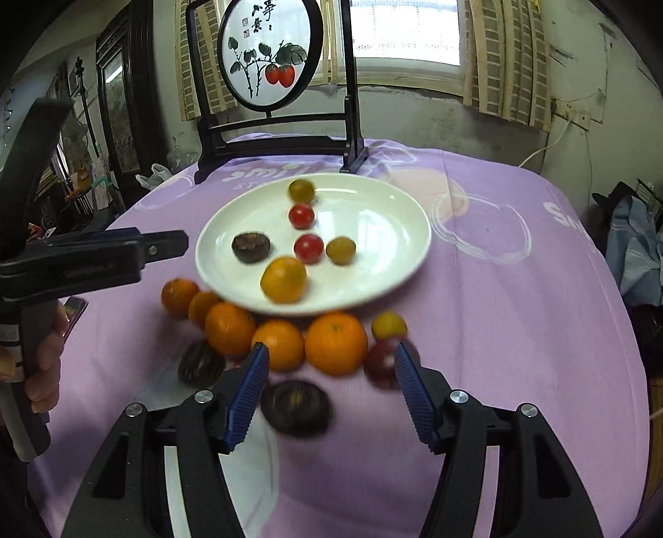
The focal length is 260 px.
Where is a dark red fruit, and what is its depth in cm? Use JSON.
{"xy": [272, 75], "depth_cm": 33.9}
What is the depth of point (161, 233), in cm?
13.7
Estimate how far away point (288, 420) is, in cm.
14.0
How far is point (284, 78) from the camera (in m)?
0.332
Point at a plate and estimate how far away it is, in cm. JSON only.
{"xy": [385, 221], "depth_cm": 29.7}
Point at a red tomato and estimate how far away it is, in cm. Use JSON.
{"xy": [309, 247], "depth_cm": 24.2}
